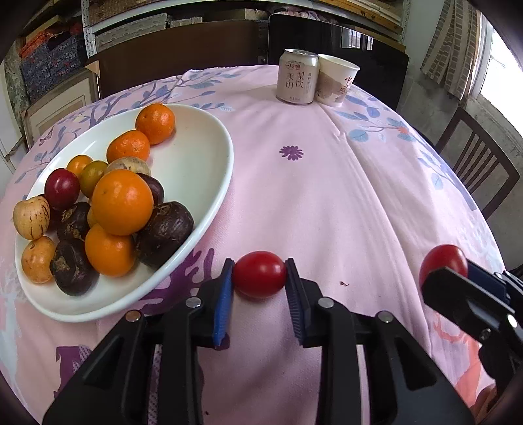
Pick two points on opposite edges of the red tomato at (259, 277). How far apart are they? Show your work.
Actual size ≈ 2.9 cm
Edges: (259, 250), (259, 299)
Size in the image = 299 - 250 = 49 px
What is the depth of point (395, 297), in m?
0.12
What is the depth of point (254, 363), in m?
0.10
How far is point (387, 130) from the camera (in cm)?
25.2
